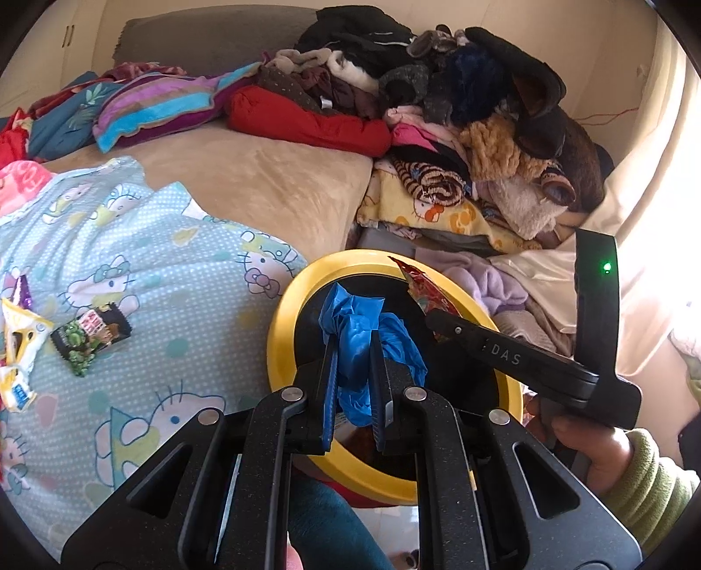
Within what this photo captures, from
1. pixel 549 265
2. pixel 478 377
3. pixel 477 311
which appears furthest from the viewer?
pixel 549 265

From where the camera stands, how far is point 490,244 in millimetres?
768

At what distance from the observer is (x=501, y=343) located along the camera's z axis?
0.12 m

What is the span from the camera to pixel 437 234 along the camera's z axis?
31.59 inches

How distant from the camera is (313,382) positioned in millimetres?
83

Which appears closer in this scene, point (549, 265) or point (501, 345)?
point (501, 345)

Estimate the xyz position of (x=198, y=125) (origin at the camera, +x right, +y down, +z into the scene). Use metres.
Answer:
(-0.435, -0.443, 0.593)

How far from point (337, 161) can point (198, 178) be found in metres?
0.36

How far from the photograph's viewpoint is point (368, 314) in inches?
4.67

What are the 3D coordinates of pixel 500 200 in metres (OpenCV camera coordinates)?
(0.456, -0.241, 0.705)

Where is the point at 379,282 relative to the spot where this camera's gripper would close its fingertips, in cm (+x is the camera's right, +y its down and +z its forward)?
(3.5, -3.1, 18.8)

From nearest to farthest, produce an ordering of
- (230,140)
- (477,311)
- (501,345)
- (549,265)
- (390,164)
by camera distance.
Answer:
(501,345) → (477,311) → (230,140) → (549,265) → (390,164)

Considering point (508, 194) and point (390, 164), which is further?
point (390, 164)

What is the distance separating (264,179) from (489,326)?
1.430 ft

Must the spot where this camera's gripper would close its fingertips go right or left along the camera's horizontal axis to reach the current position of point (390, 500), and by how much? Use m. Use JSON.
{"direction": "right", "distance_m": 0.026}

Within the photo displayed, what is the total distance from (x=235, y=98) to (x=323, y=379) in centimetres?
80.0

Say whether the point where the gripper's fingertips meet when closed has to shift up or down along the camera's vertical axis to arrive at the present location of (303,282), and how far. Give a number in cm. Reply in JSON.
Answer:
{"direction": "up", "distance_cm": 3.2}

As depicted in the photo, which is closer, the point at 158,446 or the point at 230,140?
the point at 158,446

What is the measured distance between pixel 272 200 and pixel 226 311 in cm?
23.4

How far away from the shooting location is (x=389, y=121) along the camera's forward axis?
736mm

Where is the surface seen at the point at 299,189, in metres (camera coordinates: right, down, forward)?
(-0.091, -0.161, 0.459)

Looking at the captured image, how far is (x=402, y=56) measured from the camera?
642mm

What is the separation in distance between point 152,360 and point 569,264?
0.94 metres

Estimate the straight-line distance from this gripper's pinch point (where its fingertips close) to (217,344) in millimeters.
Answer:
137

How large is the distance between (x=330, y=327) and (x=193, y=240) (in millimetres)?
229

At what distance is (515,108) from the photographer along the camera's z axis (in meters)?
0.56

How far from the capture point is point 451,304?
211 mm
